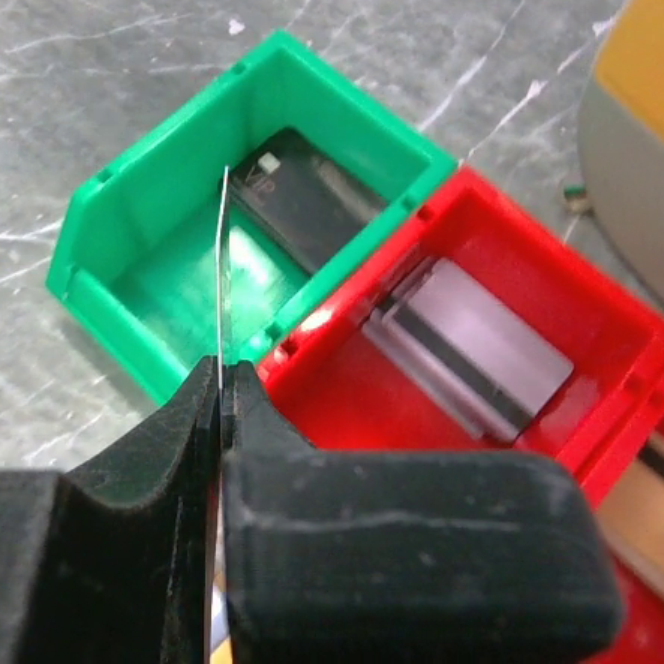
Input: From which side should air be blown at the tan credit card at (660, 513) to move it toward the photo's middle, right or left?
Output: right
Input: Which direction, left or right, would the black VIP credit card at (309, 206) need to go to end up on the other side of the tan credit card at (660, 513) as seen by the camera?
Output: right
